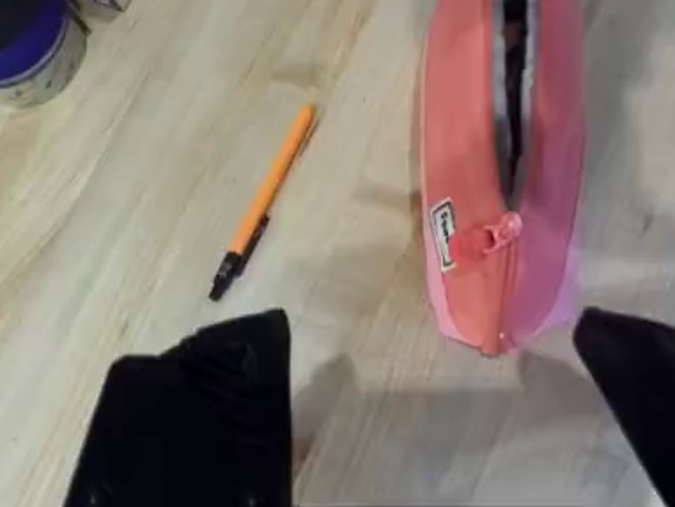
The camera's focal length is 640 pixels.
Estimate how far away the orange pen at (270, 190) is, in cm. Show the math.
Physical size ≈ 14.6 cm
Edge pixels: (213, 301), (314, 106)
Size in the image = sqrt((314 - 213)^2 + (301 - 106)^2) = 220 px
Depth = focal length * physical size / size in the image = 640 * 14.6 / 220 = 42.5 cm
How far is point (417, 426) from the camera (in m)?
0.37
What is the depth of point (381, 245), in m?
0.40
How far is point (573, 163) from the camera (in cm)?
32.6
